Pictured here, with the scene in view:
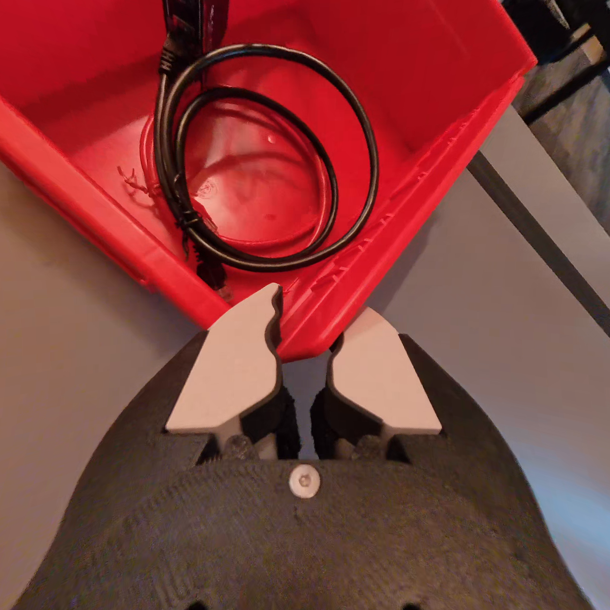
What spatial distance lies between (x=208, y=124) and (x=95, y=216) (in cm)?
12.5

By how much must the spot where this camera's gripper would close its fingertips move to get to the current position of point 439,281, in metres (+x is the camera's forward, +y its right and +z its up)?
(0.114, 0.136, 0.016)

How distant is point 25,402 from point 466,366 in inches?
12.73

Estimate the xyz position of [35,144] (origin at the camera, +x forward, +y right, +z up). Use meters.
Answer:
(0.102, -0.107, 0.064)

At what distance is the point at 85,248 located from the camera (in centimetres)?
14.9

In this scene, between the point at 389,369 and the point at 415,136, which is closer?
the point at 389,369

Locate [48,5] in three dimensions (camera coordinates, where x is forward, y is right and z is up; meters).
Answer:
(0.125, -0.126, 0.146)

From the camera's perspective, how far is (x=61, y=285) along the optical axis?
0.142 meters

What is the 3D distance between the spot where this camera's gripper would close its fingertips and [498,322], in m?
0.257

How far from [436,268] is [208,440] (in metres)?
0.263

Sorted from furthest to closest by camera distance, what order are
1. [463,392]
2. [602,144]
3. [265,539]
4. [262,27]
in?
[602,144] → [262,27] → [463,392] → [265,539]

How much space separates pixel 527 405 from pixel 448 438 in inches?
12.09

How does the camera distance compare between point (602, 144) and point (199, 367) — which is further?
point (602, 144)

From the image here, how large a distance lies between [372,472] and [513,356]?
0.317 metres

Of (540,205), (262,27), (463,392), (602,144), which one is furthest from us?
(602,144)

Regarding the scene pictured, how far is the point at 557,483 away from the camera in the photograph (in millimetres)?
271

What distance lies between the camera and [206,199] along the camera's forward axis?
7.01 inches

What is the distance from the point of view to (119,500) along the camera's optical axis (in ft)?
0.164

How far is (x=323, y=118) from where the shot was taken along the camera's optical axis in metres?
0.229

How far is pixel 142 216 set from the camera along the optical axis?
16.0 cm

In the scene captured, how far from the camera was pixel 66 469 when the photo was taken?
5.09 inches

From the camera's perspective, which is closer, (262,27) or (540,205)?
(262,27)

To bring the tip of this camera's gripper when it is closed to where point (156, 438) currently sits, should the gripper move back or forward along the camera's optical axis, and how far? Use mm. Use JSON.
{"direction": "back", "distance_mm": 84}

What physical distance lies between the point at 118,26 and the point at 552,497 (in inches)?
20.75

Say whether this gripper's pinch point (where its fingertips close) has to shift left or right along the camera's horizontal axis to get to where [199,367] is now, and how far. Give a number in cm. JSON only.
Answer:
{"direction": "left", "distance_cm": 3.3}

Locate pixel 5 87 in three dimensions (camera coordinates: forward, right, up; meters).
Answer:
(0.134, -0.157, 0.114)

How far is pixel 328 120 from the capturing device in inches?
9.06
